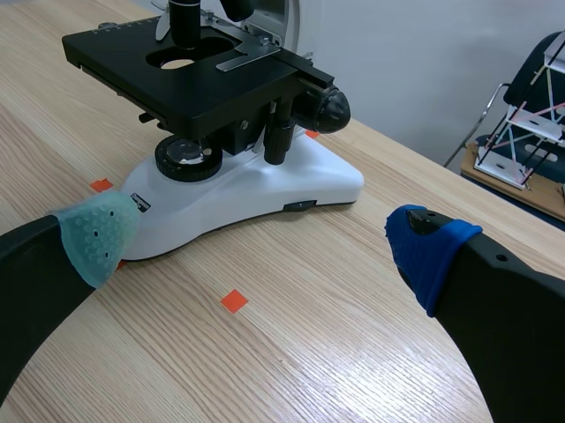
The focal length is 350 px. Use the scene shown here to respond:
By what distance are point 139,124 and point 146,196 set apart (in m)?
0.21

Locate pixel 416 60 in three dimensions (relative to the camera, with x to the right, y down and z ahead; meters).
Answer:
(0.463, -0.542, 1.239)

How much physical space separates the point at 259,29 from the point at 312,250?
0.23 metres

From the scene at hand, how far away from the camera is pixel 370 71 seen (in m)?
1.34

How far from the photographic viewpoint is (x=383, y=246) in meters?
0.41

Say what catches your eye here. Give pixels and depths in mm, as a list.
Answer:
- microscope (234, 168): 354 mm

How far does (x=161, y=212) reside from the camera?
31.7 cm

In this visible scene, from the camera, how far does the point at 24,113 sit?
46.4cm

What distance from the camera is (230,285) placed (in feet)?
1.12

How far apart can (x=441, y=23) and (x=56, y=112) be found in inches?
45.05

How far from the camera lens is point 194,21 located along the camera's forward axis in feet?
0.85

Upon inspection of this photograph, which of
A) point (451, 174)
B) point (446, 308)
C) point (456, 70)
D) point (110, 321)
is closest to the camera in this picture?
point (446, 308)

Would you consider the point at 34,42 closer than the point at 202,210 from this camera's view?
No

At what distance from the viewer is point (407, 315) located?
0.35 metres

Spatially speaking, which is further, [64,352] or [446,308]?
[64,352]

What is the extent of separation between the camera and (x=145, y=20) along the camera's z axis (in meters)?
0.29

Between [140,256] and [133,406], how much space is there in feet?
0.42

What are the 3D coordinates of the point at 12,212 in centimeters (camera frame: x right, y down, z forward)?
(-28.7, 0.3, 35.5)
